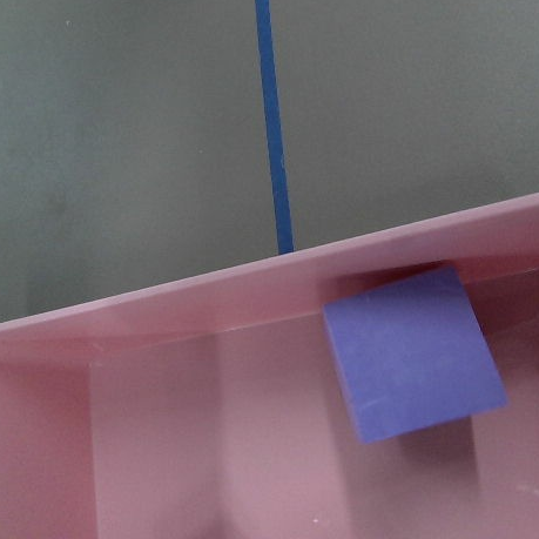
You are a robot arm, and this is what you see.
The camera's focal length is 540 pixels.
check: width of the purple cube near (412, 352) < 1in?
nope
